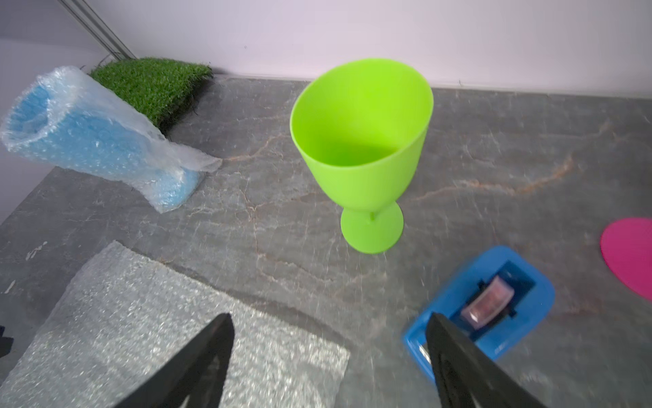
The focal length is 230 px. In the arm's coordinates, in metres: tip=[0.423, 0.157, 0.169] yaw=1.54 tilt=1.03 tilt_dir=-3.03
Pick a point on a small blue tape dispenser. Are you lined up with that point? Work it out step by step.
Small blue tape dispenser: pixel (496, 299)
Going straight down, the gripper lands at: (363, 341)
Gap right in the image ≈ 0.105 m
Gap up in the image ≈ 0.023 m
Image right, in the arm's axes = (cos(yaw), sin(yaw)) = (cos(1.54), sin(1.54)) = (0.031, 1.000)
Image up, in the arm's axes = (-sin(yaw), cos(yaw)) = (-1.000, 0.031)
Move = gap right × image right + gap up × image up = 0.105 × (0.031, 1.000) + 0.023 × (-1.000, 0.031) = (-0.020, 0.106) m
Goal = tip + move = (0.423, 0.157) + (-0.020, 0.106) = (0.403, 0.263) m
Distance to move = √((-0.020)² + 0.106²) = 0.108 m
Lined up (within 0.02 m)? 0.108 ≥ 0.02, so no
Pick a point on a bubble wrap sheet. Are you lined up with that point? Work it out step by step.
Bubble wrap sheet: pixel (132, 309)
Going straight down, the gripper lands at: (363, 341)
Gap right in the image ≈ -0.295 m
Gap up in the image ≈ 0.030 m
Image right, in the arm's axes = (cos(yaw), sin(yaw)) = (cos(1.54), sin(1.54)) = (0.031, 1.000)
Image up, in the arm's axes = (-sin(yaw), cos(yaw)) = (-1.000, 0.031)
Move = gap right × image right + gap up × image up = -0.295 × (0.031, 1.000) + 0.030 × (-1.000, 0.031) = (-0.039, -0.294) m
Goal = tip + move = (0.423, 0.157) + (-0.039, -0.294) = (0.384, -0.137) m
Distance to move = √((-0.039)² + (-0.294)²) = 0.297 m
Lined up (within 0.02 m)? 0.297 ≥ 0.02, so no
